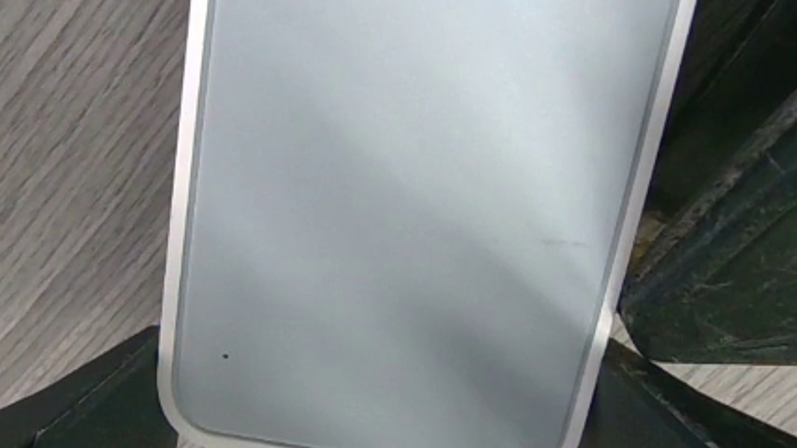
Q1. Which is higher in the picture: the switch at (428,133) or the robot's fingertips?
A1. The switch at (428,133)

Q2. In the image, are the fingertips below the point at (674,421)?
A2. No

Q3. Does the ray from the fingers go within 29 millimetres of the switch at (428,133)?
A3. No

